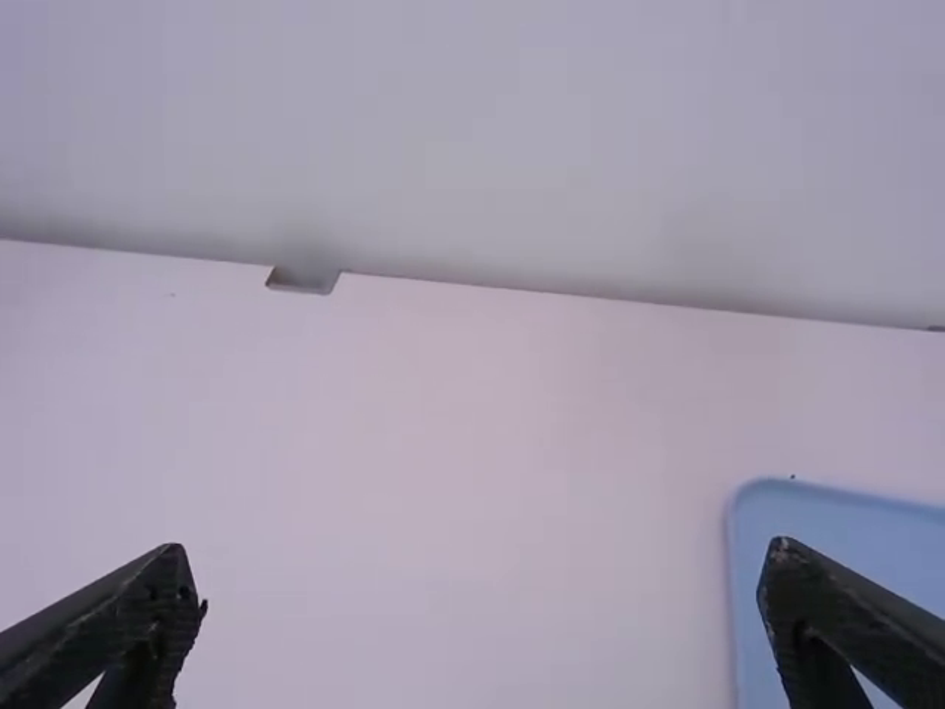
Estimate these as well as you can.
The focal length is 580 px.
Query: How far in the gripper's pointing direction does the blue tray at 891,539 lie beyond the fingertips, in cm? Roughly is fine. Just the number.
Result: 21
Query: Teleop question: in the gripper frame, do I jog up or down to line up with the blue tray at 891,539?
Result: down
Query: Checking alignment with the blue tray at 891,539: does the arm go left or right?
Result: right
